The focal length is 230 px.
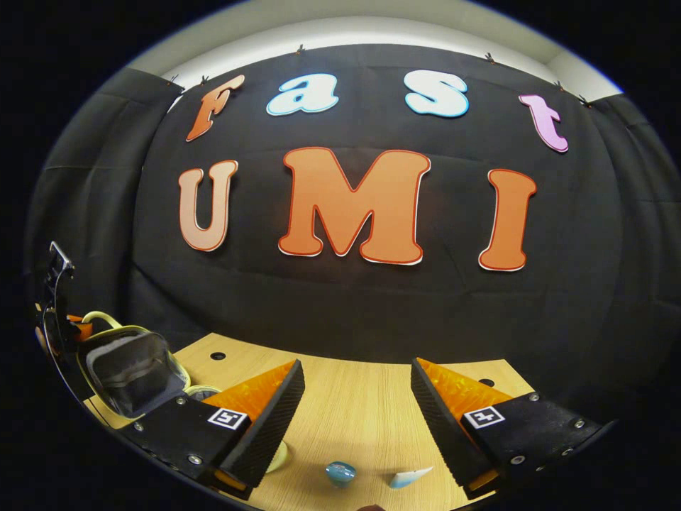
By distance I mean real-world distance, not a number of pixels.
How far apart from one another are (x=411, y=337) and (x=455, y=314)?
5.33 inches

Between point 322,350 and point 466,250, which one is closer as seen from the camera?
point 466,250

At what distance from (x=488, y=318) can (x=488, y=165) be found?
438 millimetres

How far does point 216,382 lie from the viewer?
0.47 metres

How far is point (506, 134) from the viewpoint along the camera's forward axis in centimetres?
41.3

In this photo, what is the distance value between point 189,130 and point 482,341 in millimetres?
1214

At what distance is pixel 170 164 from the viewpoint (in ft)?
1.95

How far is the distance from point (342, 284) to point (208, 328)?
0.52 metres

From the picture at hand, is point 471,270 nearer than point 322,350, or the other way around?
point 471,270

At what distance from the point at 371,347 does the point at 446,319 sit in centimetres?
22.1

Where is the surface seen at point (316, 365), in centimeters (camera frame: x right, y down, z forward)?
(-7.6, 36.6, 62.3)

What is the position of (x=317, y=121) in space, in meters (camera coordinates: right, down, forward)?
(-0.062, -0.387, 0.504)

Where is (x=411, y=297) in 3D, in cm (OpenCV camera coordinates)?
(16.9, 10.9, 52.9)

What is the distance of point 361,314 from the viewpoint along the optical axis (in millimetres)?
566

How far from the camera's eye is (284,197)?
0.54m

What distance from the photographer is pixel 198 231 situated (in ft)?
1.97

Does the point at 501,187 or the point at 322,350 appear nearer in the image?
the point at 501,187

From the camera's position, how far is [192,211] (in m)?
0.59

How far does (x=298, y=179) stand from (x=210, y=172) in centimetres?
29.5

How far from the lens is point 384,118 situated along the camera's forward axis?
0.47m

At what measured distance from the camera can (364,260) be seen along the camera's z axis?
531 millimetres
